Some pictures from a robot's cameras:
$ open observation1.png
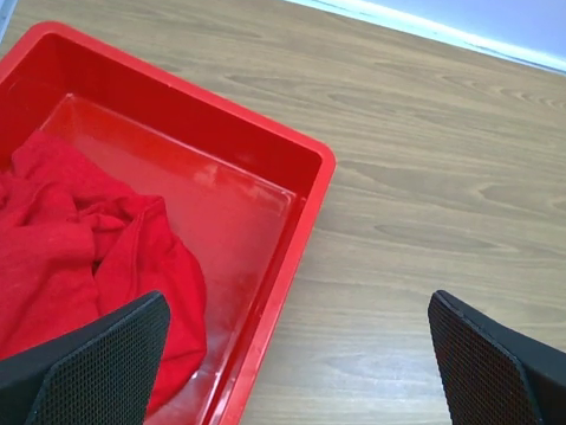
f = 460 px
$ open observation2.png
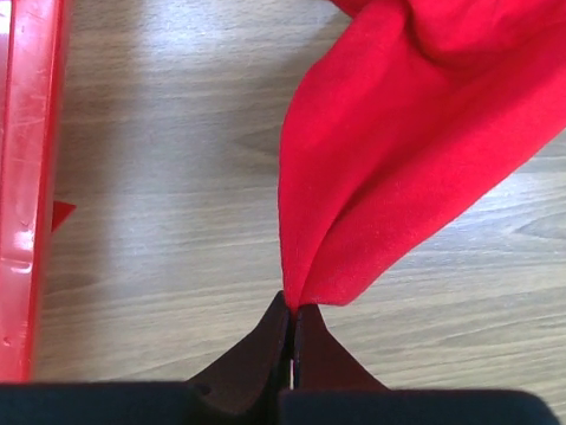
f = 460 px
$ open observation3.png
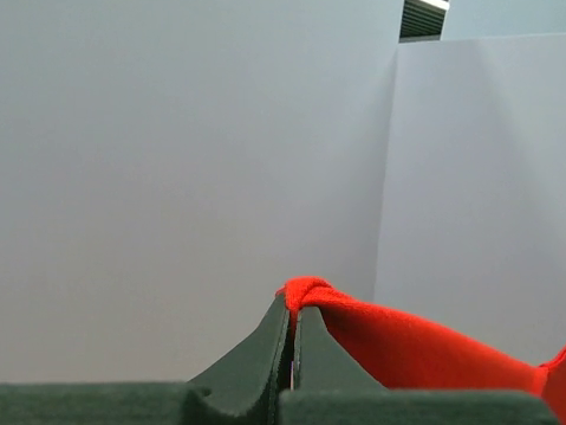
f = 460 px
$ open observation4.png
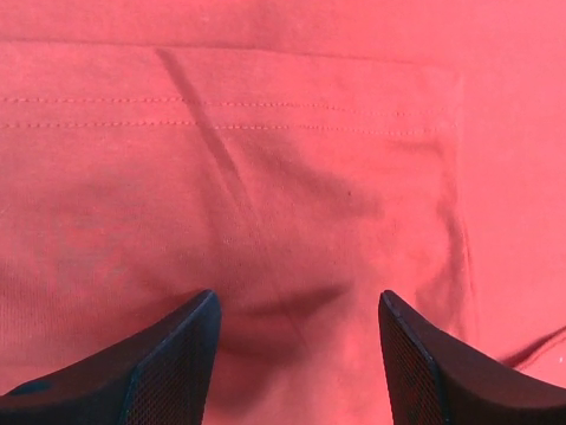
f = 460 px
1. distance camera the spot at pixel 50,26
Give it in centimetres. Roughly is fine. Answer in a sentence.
I'd say 13 centimetres.
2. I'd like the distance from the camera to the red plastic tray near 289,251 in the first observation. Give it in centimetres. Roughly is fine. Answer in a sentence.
It's roughly 38 centimetres from the lens.
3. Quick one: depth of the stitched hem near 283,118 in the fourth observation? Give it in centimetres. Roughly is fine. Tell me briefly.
15 centimetres, roughly.
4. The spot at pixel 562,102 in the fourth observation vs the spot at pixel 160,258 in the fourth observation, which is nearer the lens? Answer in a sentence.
It looks like the spot at pixel 160,258 in the fourth observation is nearer.
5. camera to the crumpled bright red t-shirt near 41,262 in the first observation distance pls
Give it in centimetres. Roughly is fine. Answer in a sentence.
It's 34 centimetres away.
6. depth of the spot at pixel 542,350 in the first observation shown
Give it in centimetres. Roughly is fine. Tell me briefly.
Roughly 9 centimetres.
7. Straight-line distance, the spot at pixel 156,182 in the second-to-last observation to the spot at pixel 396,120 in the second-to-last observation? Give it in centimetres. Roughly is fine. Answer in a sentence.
They're about 59 centimetres apart.
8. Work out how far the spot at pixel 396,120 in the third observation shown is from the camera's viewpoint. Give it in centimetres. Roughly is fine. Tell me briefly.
Around 108 centimetres.
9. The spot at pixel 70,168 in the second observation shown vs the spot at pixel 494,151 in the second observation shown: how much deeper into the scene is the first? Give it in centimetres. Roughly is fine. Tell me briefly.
5 centimetres.
